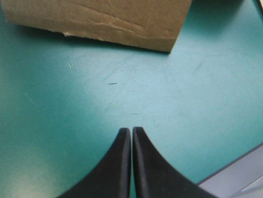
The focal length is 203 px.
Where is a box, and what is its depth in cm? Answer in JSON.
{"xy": [103, 18], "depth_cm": 19.8}
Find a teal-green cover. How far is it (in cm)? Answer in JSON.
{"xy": [83, 95], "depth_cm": 21.0}
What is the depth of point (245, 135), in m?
0.207
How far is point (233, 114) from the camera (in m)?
0.212
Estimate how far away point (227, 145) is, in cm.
20.3
